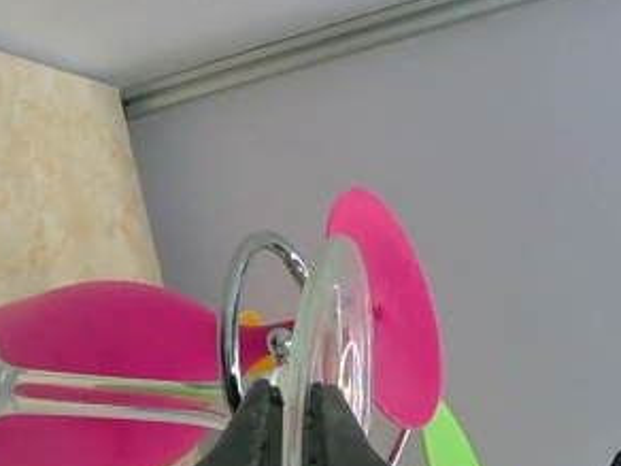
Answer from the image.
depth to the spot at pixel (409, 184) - 90.4 centimetres
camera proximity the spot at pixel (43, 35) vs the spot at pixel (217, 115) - the spot at pixel (43, 35)
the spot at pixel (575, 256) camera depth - 86.0 centimetres
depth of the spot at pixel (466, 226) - 88.9 centimetres
